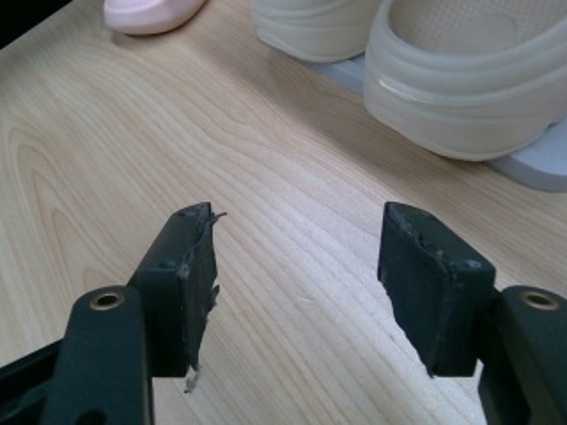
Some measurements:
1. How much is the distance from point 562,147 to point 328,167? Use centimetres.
~11 cm
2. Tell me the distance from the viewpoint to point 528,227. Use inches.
It's roughly 7 in from the lens.
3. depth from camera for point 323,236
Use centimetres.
I'd estimate 19 cm.
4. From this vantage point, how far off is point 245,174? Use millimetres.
Approximately 224 mm.
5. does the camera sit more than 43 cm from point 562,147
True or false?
False
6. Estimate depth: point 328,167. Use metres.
0.21 m, roughly.
